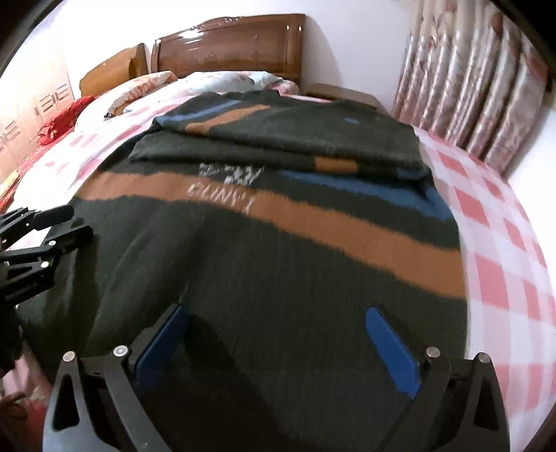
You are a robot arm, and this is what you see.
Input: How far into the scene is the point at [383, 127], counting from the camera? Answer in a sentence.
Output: I'd estimate 24.4 cm.
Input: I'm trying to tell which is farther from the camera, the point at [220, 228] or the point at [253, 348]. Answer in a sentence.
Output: The point at [220, 228] is more distant.
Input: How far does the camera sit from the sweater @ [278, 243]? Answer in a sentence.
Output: It's 13.4 cm away.
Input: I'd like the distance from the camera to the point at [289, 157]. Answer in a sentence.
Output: I'd estimate 18.1 cm.
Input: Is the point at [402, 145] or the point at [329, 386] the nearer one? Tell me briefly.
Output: The point at [329, 386], it seems.
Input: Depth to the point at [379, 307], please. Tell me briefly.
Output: Looks like 9.7 cm.
